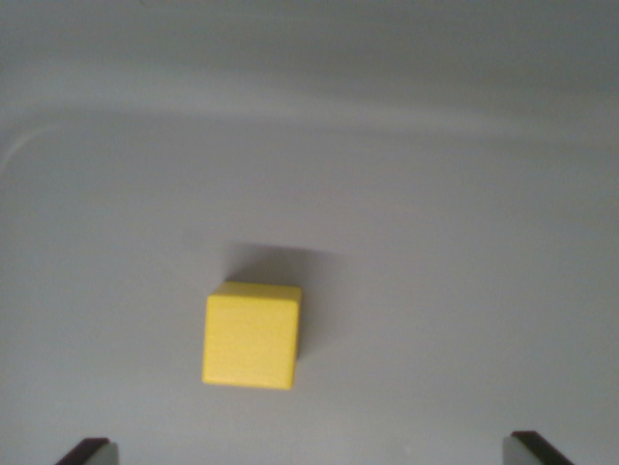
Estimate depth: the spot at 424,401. 12.7 inches
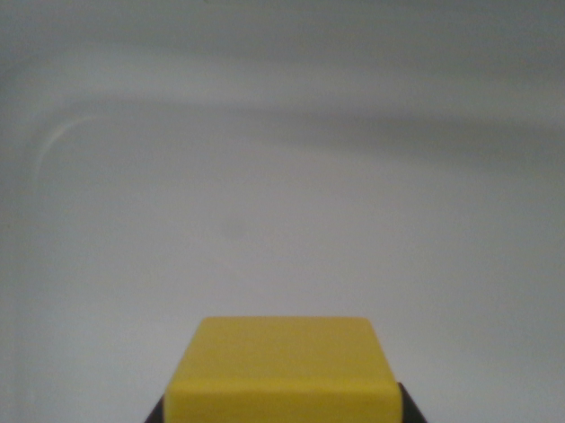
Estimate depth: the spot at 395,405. 3.9 inches
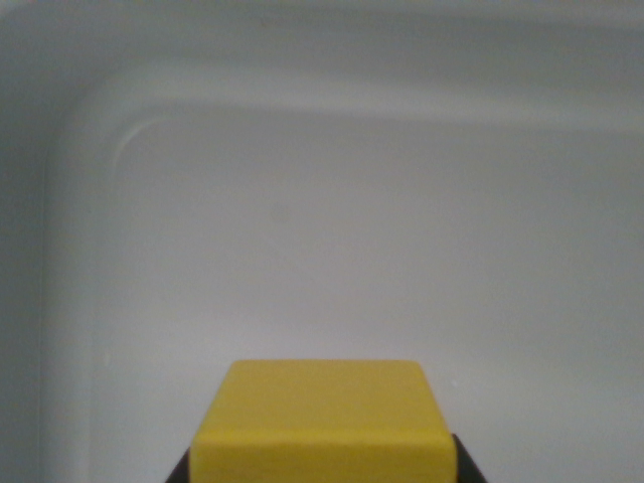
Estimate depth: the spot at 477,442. 16.7 inches
